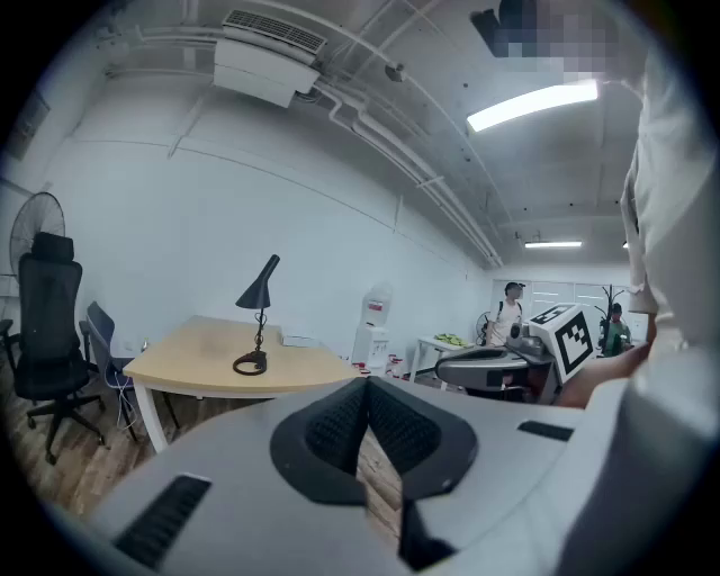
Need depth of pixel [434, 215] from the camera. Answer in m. 2.81 metres.
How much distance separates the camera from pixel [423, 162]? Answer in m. The camera is 1.62 metres from pixel [423, 162].
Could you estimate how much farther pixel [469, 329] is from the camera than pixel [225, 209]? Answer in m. 2.87 metres behind.
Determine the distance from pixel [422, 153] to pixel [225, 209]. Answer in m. Just about 2.55 metres.
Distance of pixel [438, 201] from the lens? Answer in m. Maybe 2.25 metres.
